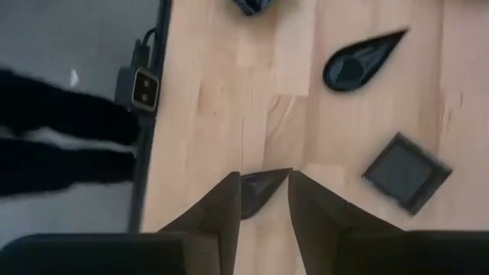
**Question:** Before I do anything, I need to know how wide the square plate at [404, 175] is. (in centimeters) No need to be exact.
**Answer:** 6 cm

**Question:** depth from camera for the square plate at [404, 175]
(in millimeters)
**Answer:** 258 mm

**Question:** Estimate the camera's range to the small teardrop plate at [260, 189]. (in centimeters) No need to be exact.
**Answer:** 27 cm

